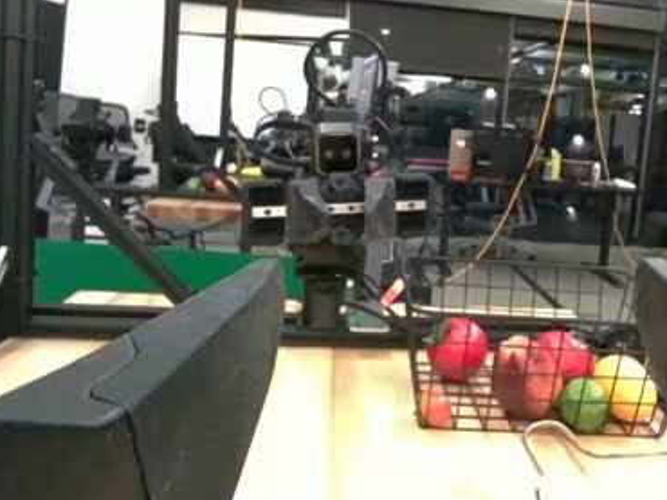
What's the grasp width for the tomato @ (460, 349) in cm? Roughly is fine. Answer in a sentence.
Side to side, the width of the tomato @ (460, 349) is about 7 cm.
